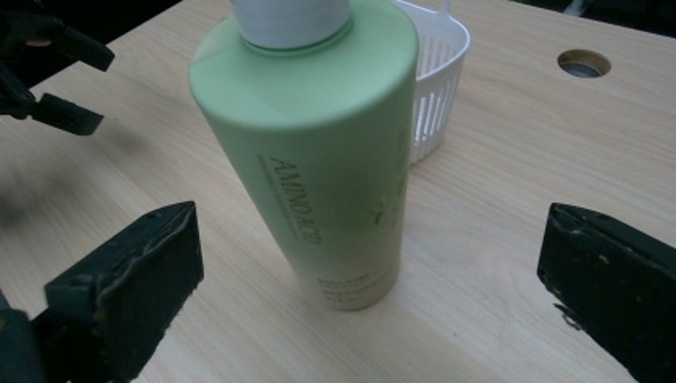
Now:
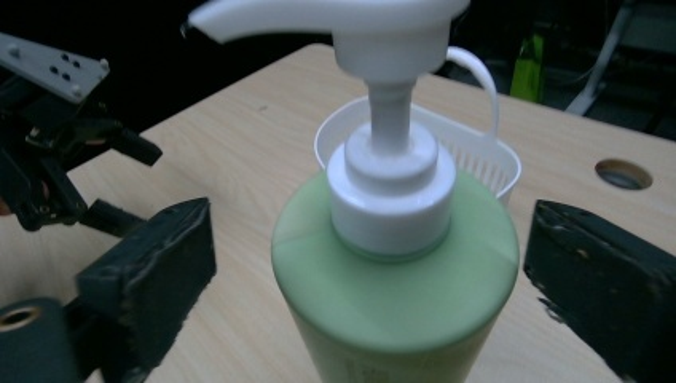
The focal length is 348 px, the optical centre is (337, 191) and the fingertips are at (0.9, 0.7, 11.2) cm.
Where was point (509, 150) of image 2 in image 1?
[460, 25]
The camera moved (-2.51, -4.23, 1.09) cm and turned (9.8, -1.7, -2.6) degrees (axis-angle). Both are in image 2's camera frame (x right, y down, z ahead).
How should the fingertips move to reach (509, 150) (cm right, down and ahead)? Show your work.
Same point in image 1: (460, 25)
Lens distortion: small
With the camera's turn undone = (460, 25) rotated by (-9.8, 1.7, 2.6) degrees = (469, 97)
Disparity in y = 97 − 150 = -53 px
Pixels from centre = 97 − 191 = -94 px
Depth = (focal length × move down − pixels from centre × move ahead) ÷ disparity = (348 × (-4.23) − (-94) × 1.09) ÷ (-53) = (-1472.04 − (-102.46)) ÷ (-53) = -1369.58 ÷ (-53) = 25.8 cm
Right of the camera = (x − centre x) × depth ÷ focal length = (509 − 337) × 25.8 ÷ 348 = 12.8 cm
Down from the camera = (y − centre y) × depth ÷ focal length = (150 − 191) × 25.8 ÷ 348 = -3.0 cm
From the fingertips = (right, down, depth) − fingertips = (12.8, -3.0, 25.8) − (0.9, 0.7, 11.2) = (11.9, -3.7, 14.6) cm
Is that point where the fingertips would close? no
